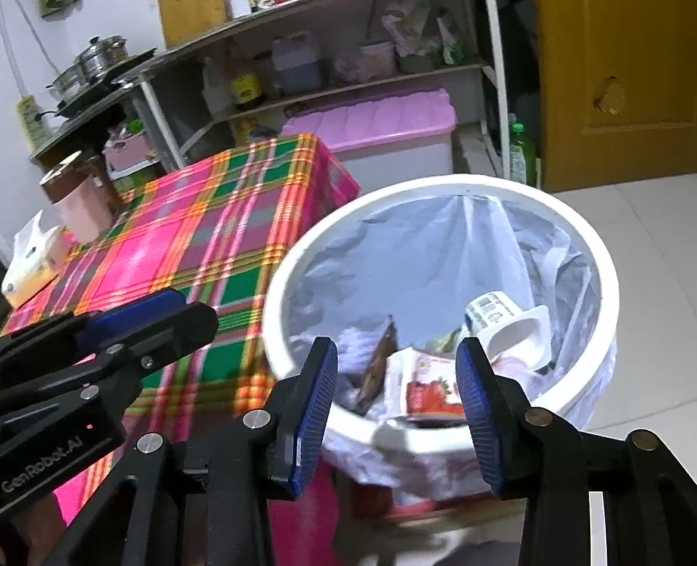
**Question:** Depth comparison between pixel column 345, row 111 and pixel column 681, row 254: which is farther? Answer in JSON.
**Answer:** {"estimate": "pixel column 345, row 111"}

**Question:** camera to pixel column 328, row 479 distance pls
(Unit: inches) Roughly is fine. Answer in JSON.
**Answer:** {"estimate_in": 10}

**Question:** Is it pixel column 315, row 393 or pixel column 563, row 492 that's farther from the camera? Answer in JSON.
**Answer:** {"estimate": "pixel column 315, row 393"}

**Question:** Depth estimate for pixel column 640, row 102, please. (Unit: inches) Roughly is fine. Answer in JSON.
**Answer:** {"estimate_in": 29}

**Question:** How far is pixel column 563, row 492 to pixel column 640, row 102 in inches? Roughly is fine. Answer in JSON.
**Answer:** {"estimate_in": 48}

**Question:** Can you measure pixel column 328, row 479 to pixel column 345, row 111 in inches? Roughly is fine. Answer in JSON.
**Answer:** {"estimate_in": 42}

